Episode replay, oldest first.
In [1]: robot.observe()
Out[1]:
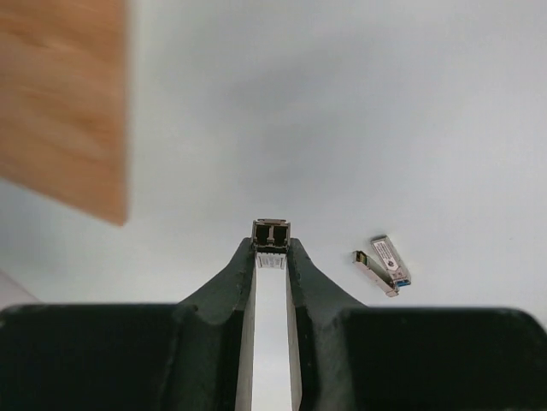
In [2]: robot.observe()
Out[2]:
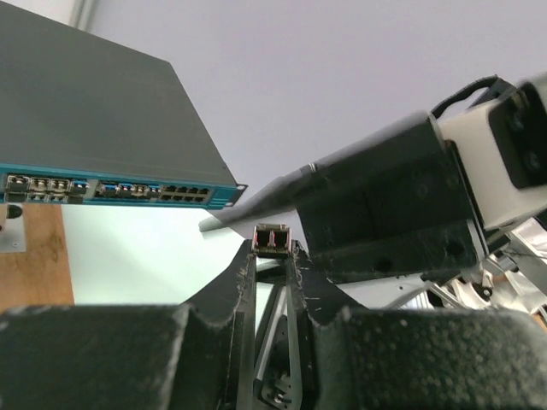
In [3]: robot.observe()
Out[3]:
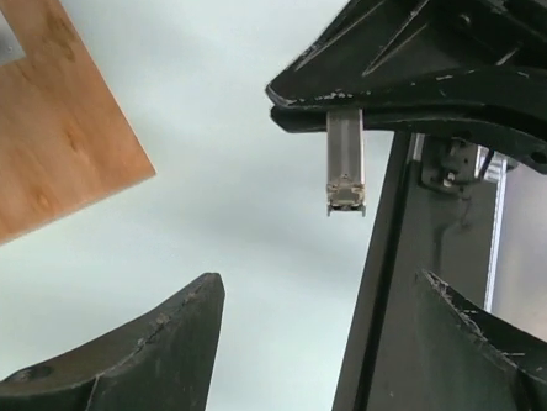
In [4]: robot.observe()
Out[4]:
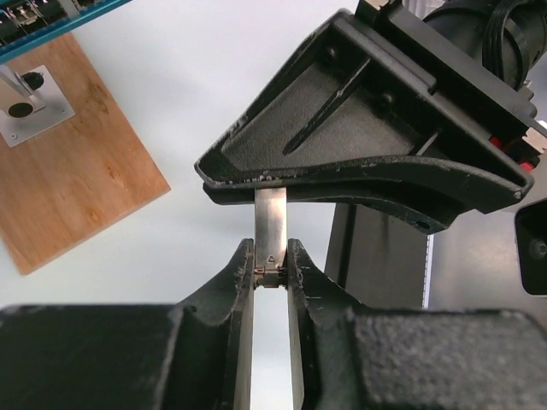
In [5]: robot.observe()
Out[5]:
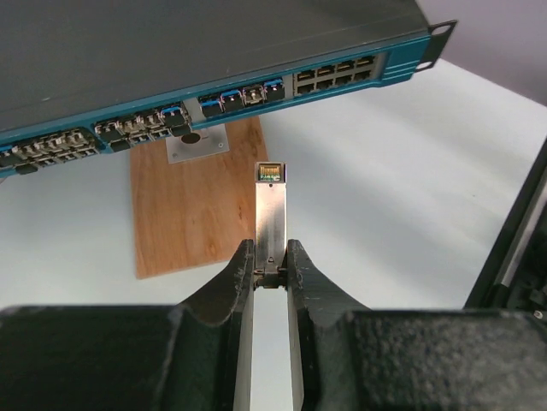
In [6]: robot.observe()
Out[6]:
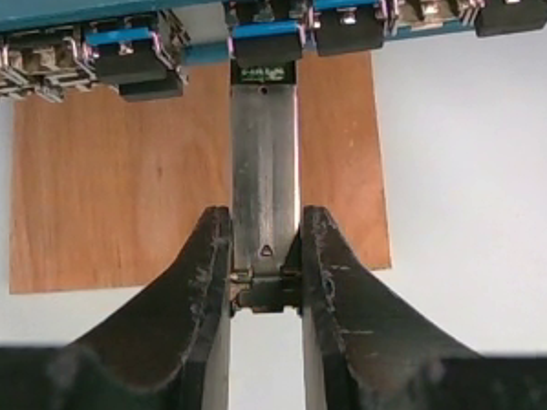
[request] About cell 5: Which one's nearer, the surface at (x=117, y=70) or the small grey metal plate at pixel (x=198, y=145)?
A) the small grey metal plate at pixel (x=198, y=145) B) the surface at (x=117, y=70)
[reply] B)
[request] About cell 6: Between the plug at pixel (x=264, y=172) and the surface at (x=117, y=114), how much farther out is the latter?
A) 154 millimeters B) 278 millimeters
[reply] B)
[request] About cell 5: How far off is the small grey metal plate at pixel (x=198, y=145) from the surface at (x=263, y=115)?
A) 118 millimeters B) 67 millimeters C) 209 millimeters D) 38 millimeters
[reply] A)
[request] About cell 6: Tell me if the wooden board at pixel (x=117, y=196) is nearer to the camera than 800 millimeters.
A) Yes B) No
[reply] A)
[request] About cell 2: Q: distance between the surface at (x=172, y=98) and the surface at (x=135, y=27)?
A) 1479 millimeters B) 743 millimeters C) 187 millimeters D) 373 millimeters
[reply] D)
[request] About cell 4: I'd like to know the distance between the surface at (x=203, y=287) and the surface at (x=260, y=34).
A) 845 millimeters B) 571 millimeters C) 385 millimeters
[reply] B)
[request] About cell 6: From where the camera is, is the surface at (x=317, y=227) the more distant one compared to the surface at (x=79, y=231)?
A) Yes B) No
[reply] B)
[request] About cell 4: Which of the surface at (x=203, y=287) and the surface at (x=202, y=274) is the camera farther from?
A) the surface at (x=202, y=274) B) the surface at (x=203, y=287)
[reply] A)
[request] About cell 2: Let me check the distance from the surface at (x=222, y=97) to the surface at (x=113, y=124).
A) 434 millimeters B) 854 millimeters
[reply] A)
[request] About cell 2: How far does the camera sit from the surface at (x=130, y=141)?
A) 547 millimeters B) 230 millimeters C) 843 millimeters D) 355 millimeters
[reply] D)
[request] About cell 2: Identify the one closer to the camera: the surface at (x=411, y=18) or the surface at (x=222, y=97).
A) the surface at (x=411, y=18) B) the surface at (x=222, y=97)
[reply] A)
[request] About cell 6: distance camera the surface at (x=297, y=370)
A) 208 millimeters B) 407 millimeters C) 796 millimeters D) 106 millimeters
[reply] B)
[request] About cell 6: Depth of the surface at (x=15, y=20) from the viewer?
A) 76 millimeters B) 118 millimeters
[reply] B)
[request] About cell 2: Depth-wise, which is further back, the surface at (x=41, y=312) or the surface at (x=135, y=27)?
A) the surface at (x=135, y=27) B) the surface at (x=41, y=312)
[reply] A)
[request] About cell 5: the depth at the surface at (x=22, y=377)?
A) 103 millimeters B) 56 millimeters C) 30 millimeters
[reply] C)
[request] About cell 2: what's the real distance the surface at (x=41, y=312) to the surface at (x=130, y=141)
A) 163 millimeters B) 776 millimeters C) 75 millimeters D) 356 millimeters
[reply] D)
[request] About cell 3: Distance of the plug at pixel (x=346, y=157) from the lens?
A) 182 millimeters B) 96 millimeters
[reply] A)
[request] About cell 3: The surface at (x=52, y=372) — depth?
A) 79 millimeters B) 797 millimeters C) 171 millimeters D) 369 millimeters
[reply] A)
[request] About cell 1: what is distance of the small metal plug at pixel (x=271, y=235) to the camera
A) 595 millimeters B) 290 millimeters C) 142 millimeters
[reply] C)
